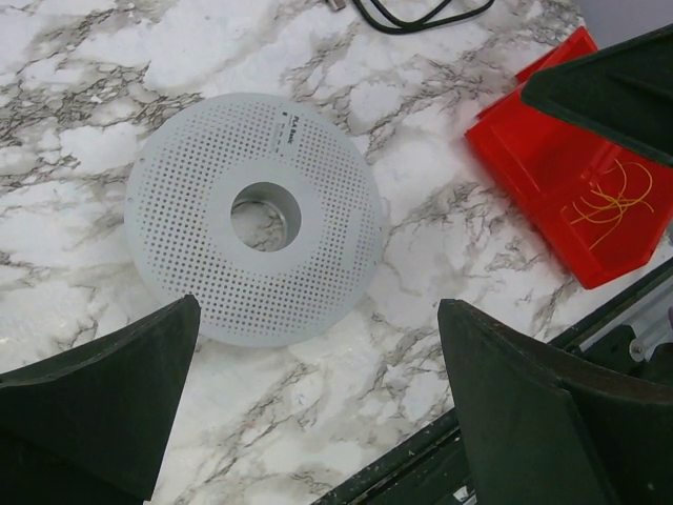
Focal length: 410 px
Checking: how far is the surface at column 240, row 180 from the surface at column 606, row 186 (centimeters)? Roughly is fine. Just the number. 48
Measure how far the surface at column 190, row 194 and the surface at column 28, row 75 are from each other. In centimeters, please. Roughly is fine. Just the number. 18
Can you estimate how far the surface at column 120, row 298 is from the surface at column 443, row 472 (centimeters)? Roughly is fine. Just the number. 35
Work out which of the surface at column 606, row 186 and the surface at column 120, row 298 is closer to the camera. surface at column 120, row 298
